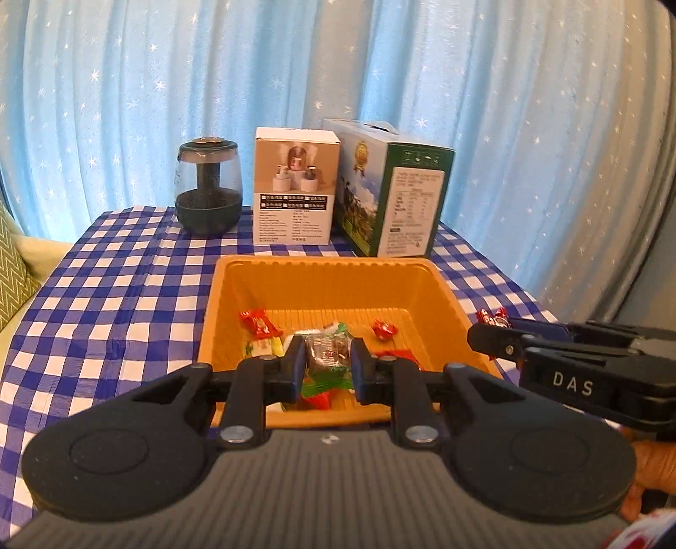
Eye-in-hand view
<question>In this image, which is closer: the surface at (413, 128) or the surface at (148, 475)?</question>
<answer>surface at (148, 475)</answer>
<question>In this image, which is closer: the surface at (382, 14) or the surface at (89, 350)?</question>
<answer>surface at (89, 350)</answer>
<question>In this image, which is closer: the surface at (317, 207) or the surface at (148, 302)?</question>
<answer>surface at (148, 302)</answer>
